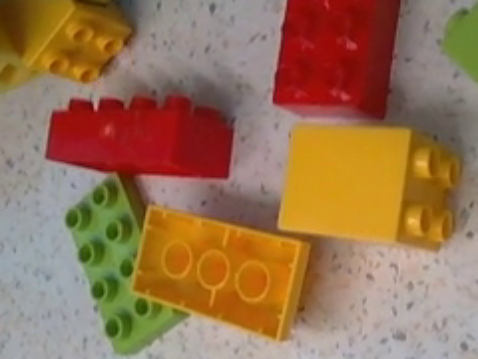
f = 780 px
If the long red brick @ (341, 6) is tapped gently on its right side as the camera sees it, so it shifts a bit, are the green brick @ (114, 262) and the long red brick @ (341, 6) closer together or further apart afterwards?
closer together
Approaching the long red brick @ (341, 6) to sweep it over to the green brick @ (114, 262): come at it from the left or right, in camera terms?
right
Going from the top of the image toward the bottom, which do you get to later: the yellow block @ (367, 182) or the long red brick @ (341, 6)?
the yellow block
Using screen coordinates where y increases downward, is the dy needed to move a cursor from the green brick @ (114, 262) to the yellow block @ (367, 182) negative or positive?
negative
